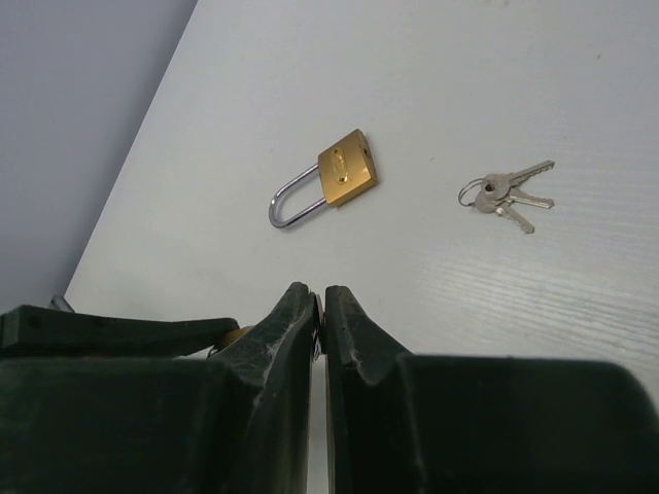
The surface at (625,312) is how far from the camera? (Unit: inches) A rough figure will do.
8
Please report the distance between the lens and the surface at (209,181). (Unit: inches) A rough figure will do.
20
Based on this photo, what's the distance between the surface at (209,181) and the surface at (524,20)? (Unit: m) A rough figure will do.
0.37
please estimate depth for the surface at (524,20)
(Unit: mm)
290
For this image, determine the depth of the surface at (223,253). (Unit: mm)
431
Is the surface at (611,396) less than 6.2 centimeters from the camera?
yes
